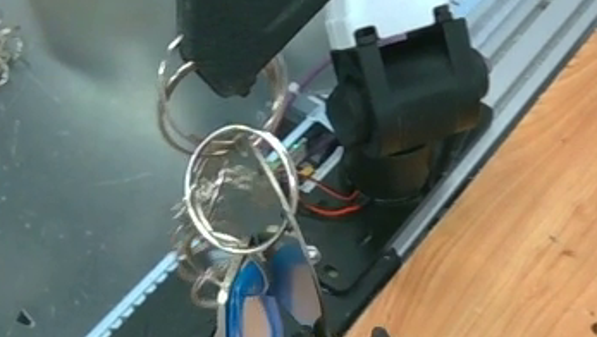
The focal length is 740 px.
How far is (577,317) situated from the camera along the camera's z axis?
0.472 metres

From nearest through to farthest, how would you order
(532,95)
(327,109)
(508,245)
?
(327,109) < (508,245) < (532,95)

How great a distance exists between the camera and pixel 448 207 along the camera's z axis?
1.757ft

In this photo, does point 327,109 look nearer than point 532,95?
Yes

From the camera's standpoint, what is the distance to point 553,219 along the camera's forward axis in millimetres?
519

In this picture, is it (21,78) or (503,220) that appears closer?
(503,220)

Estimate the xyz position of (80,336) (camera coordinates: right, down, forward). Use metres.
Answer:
(-0.140, 0.110, 0.486)

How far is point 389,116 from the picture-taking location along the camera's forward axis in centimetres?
42.0

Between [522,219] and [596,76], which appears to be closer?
[522,219]

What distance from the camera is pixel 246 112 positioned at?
591mm

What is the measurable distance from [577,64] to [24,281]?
18.00 inches

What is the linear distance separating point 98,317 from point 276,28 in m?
0.398

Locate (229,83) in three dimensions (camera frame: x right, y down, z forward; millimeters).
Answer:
(-12, -15, 136)

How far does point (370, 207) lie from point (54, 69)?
28.8 centimetres

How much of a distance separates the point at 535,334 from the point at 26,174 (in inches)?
15.06

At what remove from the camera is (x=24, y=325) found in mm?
493

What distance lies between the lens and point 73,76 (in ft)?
2.049

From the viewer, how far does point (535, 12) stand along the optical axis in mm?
645

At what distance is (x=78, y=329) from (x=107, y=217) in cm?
8.7

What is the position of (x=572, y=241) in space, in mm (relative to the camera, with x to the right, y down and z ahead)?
(195, 52, 508)

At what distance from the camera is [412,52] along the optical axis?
43.0cm

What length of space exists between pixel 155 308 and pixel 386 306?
152 millimetres

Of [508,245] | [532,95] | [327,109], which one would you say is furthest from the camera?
[532,95]
